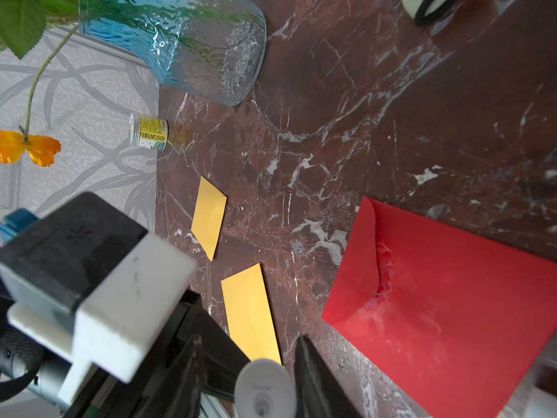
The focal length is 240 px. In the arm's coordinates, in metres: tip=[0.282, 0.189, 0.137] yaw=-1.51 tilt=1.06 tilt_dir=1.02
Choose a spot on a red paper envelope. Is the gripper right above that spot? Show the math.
Red paper envelope: pixel (450, 307)
Where the gripper would land: (396, 295)
Error right in the image ~ 0.029 m
Error up in the image ~ -0.001 m
Image right, in the arm's axes = (cos(yaw), sin(yaw)) = (cos(-1.51), sin(-1.51)) = (0.061, -0.998)
Image up, in the arm's axes = (-sin(yaw), cos(yaw)) = (0.998, 0.061)
Move = error right * image right + error up * image up = 0.029 * (0.061, -0.998) + (-0.001) * (0.998, 0.061) = (0.001, -0.029) m
Target = tip + move = (0.282, 0.189) + (0.001, -0.029) = (0.283, 0.160) m
Length of the move = sqrt(0.001**2 + (-0.029)**2) = 0.029 m
Lined up (within 0.02 m)? 0.029 >= 0.02, so no
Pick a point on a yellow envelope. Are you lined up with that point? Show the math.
Yellow envelope: pixel (246, 301)
Where the gripper would land: (396, 295)
Error right in the image ~ -0.188 m
Error up in the image ~ -0.050 m
Image right, in the arm's axes = (cos(yaw), sin(yaw)) = (cos(-1.51), sin(-1.51)) = (0.061, -0.998)
Image up, in the arm's axes = (-sin(yaw), cos(yaw)) = (0.998, 0.061)
Move = error right * image right + error up * image up = -0.188 * (0.061, -0.998) + (-0.050) * (0.998, 0.061) = (-0.061, 0.185) m
Target = tip + move = (0.282, 0.189) + (-0.061, 0.185) = (0.221, 0.374) m
Length of the move = sqrt((-0.061)**2 + 0.185**2) = 0.195 m
Lined up (within 0.02 m)? 0.195 >= 0.02, so no
